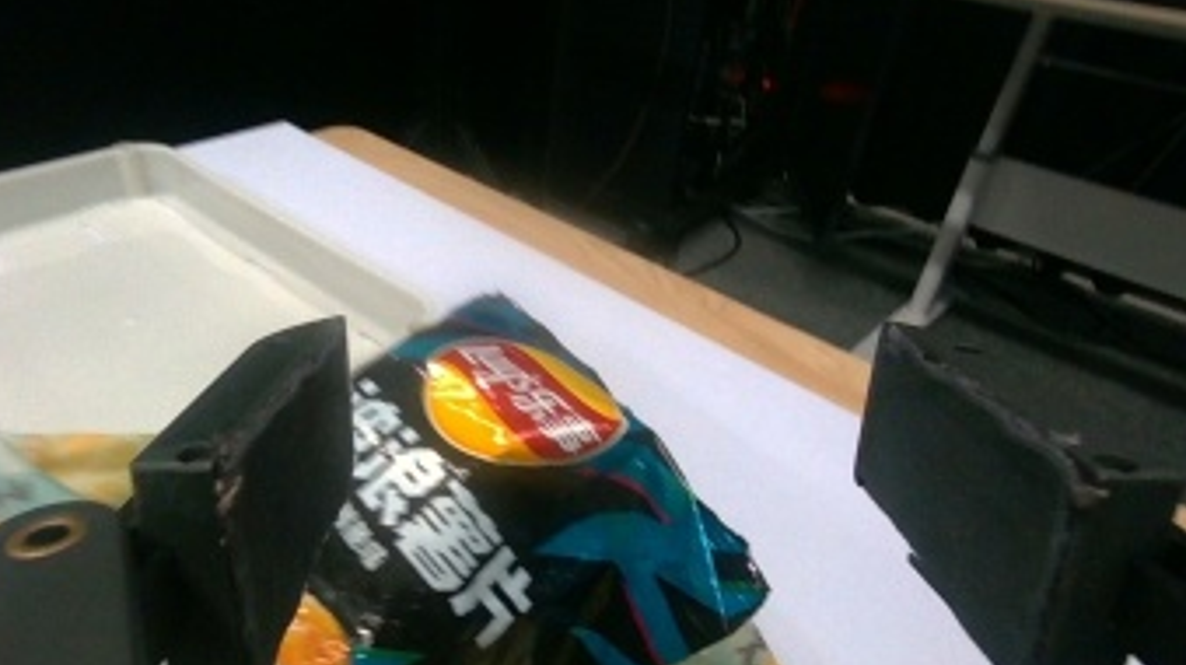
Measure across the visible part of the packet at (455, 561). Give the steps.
Physical span ≈ 9.8 cm
Edges: (344, 636), (652, 430)
Span in pixels = sqrt((652 - 344)^2 + (636 - 430)^2) = 371 px
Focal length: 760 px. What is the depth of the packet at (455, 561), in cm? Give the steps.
Distance from the camera = focal length * physical span / span in pixels = 760 * 9.8 / 371 = 20.1 cm
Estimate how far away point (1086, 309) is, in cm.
176.8
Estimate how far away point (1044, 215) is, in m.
1.47
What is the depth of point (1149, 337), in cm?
169.7
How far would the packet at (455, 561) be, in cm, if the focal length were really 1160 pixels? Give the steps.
Distance from the camera = focal length * physical span / span in pixels = 1160 * 9.8 / 371 = 30.6 cm
